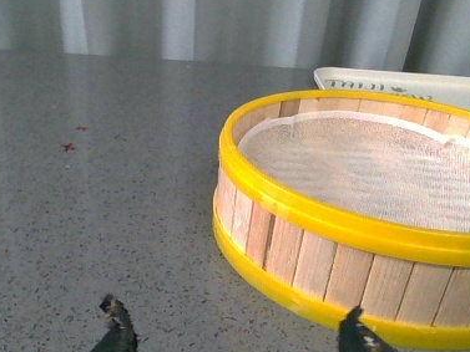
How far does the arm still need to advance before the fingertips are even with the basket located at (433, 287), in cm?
around 10.7 cm
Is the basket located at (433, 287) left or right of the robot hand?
right
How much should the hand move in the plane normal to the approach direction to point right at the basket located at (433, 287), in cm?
right by 10.5 cm / down by 6.8 cm
